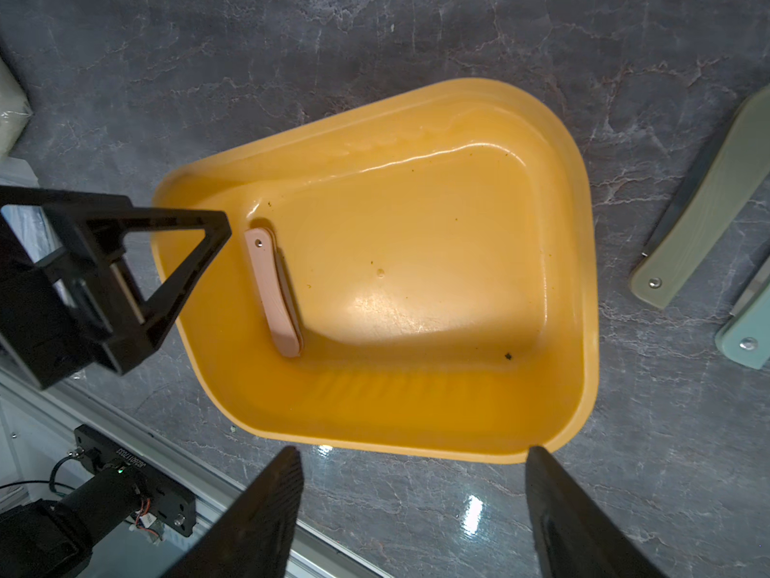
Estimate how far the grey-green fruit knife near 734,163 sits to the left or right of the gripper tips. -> Roughly 15.0 cm to the right for the grey-green fruit knife near 734,163.
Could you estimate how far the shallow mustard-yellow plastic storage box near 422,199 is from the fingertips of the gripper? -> I'd put it at 14.5 cm.
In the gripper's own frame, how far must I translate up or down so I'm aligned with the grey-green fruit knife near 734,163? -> The TCP, moving up or down in the gripper's frame to center on the grey-green fruit knife near 734,163, needs to go 6.6 cm up.
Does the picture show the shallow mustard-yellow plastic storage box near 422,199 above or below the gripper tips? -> The shallow mustard-yellow plastic storage box near 422,199 appears above the gripper tips in the picture.
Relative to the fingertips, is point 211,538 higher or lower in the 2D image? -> In the 2D image, point 211,538 appears lower than the fingertips.
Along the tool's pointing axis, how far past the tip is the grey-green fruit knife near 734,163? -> The grey-green fruit knife near 734,163 is 9.6 cm ahead.
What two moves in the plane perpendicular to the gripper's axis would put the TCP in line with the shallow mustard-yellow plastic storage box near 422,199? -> To line the gripper up with the shallow mustard-yellow plastic storage box near 422,199 in its own frame, it should move 0.7 cm to the right and 4.0 cm up.
